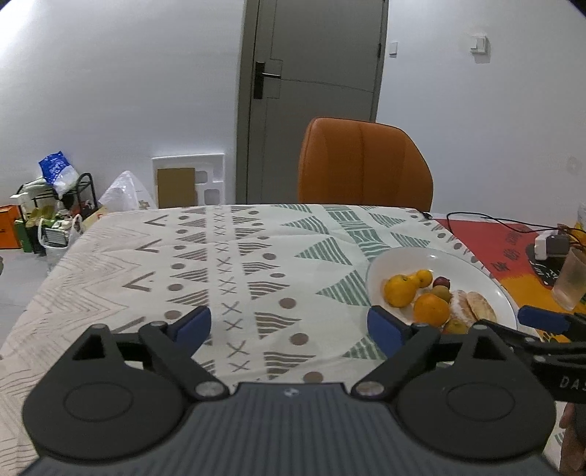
### Pixel (x=214, y=28) or pixel (x=157, y=162), farther from camera?
pixel (x=157, y=162)

### Report the depth value at pixel (x=217, y=335). Answer in m. Digits only.
0.249

### Please identify which of pixel (x=381, y=187) and pixel (x=251, y=404) is nearest the camera.
pixel (x=251, y=404)

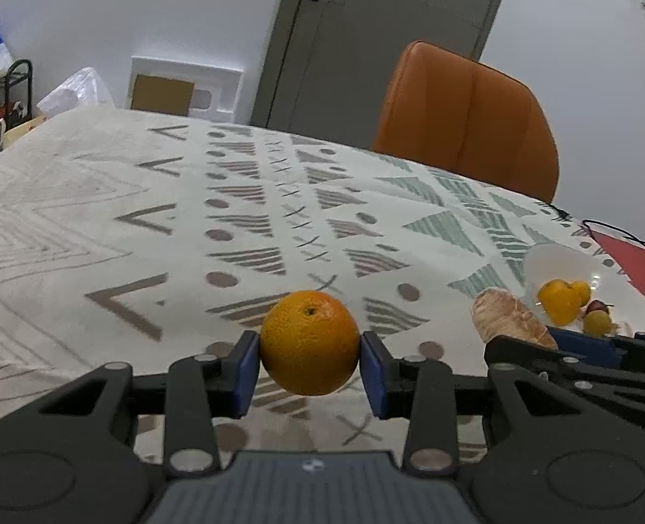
### Pixel (x=71, y=216) or pixel (x=627, y=310), farther from camera?
pixel (x=627, y=310)

### Report the depth value at pixel (x=390, y=144). Answer in m. Digits only.
0.652

### Please identify which of pixel (x=359, y=46) and pixel (x=291, y=325) is nearest the camera.
pixel (x=291, y=325)

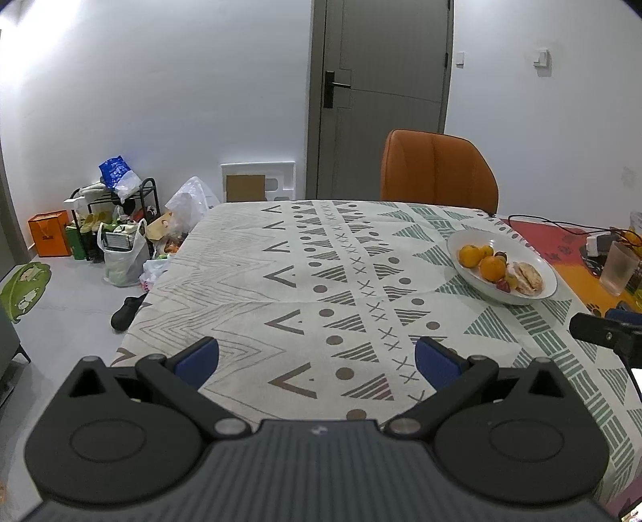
### Pixel (x=460, y=236) or pixel (x=357, y=169), farther from camera?
pixel (x=357, y=169)

### Report the depth value at pixel (x=135, y=425). Answer in m. Digits only.
0.052

### Please identify which of pixel (x=114, y=457) and pixel (x=198, y=61) is nearest the camera.
pixel (x=114, y=457)

